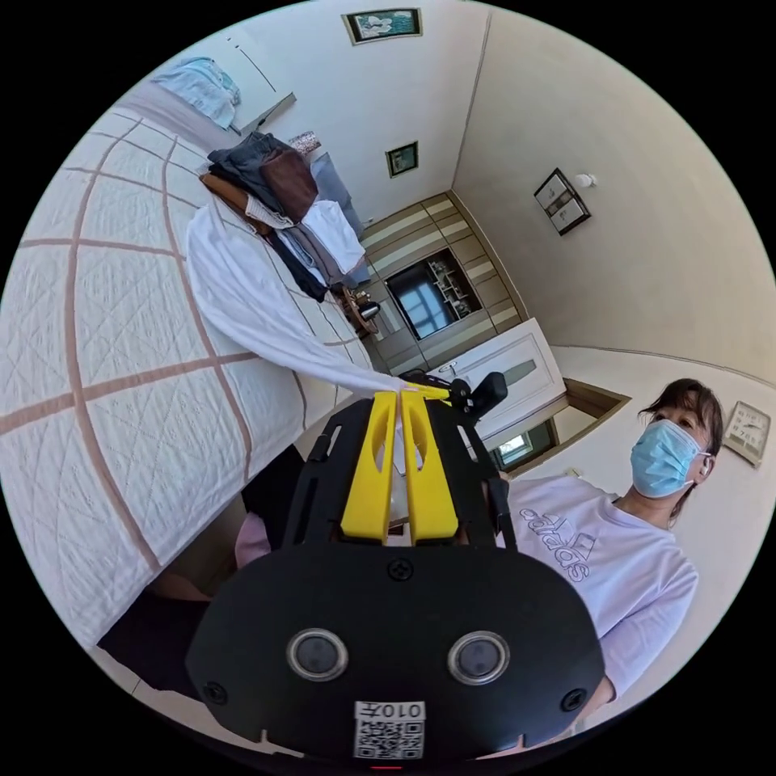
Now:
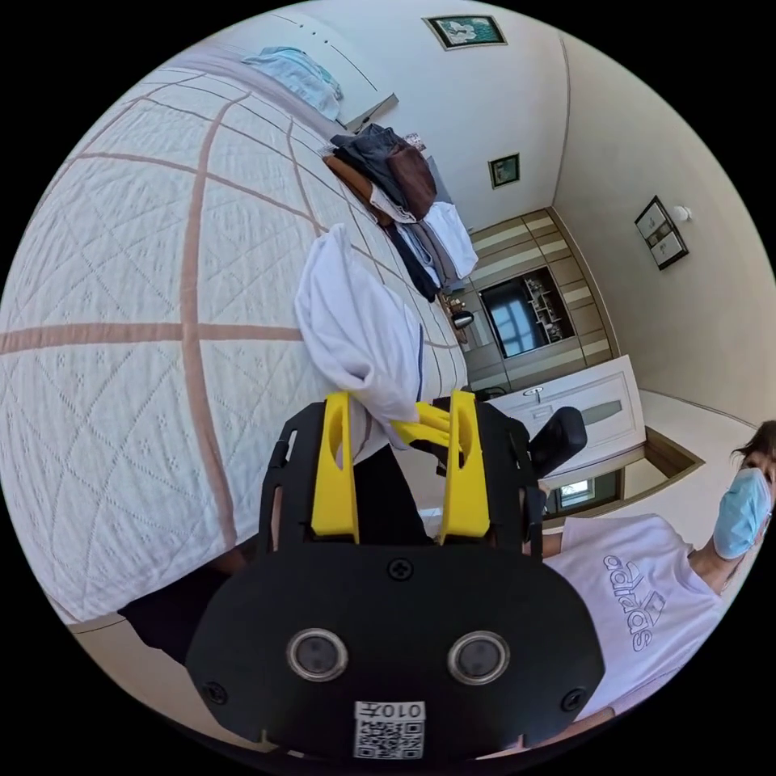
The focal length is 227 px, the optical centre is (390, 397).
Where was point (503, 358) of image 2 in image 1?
[416, 340]
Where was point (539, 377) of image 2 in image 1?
[453, 352]
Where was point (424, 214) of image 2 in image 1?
[302, 216]
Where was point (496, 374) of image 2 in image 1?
[413, 357]
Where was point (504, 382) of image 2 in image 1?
[422, 363]
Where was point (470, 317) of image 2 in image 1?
[377, 307]
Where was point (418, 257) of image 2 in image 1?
[301, 260]
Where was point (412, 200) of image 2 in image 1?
[288, 205]
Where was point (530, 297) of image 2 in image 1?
[435, 278]
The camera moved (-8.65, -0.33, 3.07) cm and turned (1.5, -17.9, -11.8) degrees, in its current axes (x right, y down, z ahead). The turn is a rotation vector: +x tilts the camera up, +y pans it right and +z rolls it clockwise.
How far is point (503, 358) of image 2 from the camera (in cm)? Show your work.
Same point in image 1: (416, 340)
Lens distortion: too large to triangulate
Depth ≈ 341.2 cm
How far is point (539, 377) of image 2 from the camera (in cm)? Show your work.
Same point in image 1: (453, 352)
Lens distortion: too large to triangulate
Depth ≈ 317.6 cm
